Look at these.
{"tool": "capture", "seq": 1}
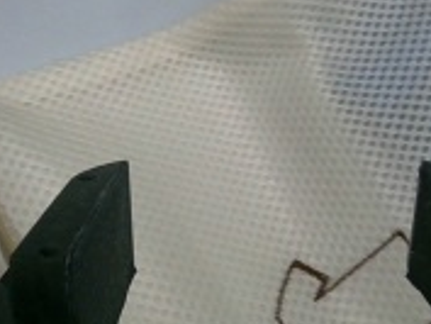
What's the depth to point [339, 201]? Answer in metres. 0.192m
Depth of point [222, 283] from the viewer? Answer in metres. 0.181m
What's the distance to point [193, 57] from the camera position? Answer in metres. 0.214m
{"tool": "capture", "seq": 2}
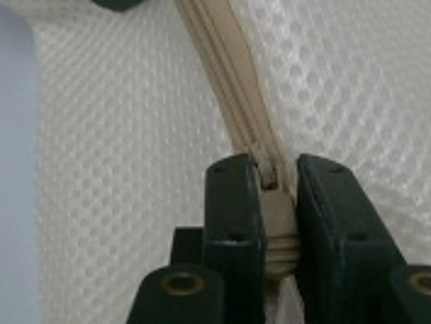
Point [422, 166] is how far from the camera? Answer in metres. 0.105m
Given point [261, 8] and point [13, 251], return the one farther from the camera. Point [13, 251]
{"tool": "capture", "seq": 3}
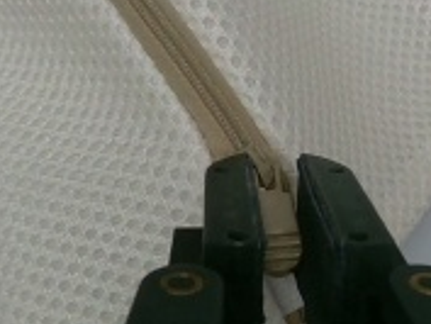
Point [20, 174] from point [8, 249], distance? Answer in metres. 0.019m
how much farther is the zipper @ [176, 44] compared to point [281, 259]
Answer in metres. 0.022m
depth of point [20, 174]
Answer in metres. 0.133m
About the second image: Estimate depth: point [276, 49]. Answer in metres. 0.095m
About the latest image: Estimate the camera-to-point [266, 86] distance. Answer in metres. 0.111m
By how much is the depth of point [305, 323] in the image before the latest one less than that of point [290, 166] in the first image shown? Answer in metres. 0.112m
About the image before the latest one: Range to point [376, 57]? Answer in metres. 0.108m
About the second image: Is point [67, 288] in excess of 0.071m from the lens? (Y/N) Y
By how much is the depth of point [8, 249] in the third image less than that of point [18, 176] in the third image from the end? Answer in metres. 0.057m
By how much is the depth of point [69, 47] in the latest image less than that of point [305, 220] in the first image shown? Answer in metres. 0.060m
